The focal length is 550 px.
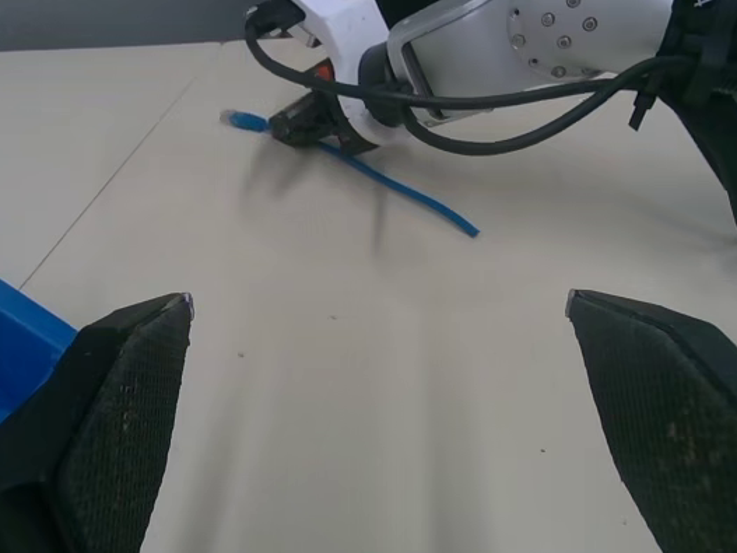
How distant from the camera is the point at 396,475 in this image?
0.24 meters

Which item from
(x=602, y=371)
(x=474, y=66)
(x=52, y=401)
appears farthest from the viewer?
(x=474, y=66)

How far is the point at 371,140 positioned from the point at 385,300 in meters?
0.11

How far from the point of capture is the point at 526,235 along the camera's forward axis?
1.126 feet

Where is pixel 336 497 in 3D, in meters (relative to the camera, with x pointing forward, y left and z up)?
(0.231, 0.014, -0.092)

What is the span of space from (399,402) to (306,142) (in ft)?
0.75

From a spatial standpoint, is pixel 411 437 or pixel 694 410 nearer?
pixel 694 410

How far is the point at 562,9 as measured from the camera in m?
0.25

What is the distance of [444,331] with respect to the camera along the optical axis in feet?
0.96

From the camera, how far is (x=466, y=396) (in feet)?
0.86

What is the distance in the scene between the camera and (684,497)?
72mm

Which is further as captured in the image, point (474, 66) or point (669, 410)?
point (474, 66)

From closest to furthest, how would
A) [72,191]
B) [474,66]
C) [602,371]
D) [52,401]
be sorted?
1. [52,401]
2. [602,371]
3. [474,66]
4. [72,191]

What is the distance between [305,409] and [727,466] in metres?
0.21

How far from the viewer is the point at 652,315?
0.08 metres

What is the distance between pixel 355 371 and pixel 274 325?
0.05 metres

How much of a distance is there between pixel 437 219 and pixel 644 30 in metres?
0.15

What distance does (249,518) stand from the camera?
22.5cm

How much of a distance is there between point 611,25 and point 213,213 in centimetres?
25.6

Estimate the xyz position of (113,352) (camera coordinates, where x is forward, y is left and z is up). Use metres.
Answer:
(0.070, 0.033, -0.010)

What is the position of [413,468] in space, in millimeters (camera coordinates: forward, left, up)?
(239, -19, -82)

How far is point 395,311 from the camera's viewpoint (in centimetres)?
30.5

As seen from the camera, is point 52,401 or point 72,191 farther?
point 72,191
